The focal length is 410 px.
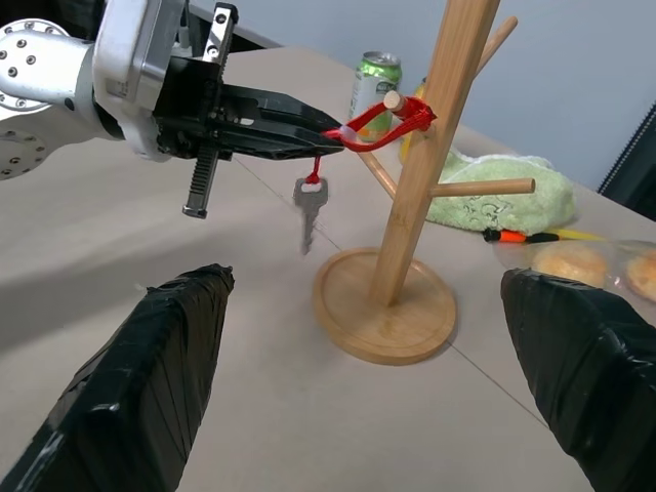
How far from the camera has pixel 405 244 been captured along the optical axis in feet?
0.96

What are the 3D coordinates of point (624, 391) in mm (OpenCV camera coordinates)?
(46, 22, 60)

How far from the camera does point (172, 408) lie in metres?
0.07

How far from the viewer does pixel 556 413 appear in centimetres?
7.6

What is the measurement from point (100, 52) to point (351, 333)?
0.24m

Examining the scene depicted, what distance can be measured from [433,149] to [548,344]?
0.18 metres

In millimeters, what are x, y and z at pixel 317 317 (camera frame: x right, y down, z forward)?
(-3, 60, 339)

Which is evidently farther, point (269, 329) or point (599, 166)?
point (599, 166)

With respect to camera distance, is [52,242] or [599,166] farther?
[599,166]

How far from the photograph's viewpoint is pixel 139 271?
13.89 inches

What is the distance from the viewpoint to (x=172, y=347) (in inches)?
2.64

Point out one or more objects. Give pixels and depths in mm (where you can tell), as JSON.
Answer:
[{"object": "pale green plush cloth", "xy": [491, 194]}, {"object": "thin orange-tipped marker", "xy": [520, 238], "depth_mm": 423}, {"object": "small silver key", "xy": [309, 211]}, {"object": "low peg", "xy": [392, 99], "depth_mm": 209}]

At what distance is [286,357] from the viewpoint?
1.013ft

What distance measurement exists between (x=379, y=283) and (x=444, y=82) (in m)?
0.16

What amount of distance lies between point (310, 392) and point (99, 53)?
9.35 inches

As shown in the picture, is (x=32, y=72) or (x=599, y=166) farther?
(x=599, y=166)

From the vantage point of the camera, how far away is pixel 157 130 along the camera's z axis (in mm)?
222

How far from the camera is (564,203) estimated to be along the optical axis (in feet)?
1.42
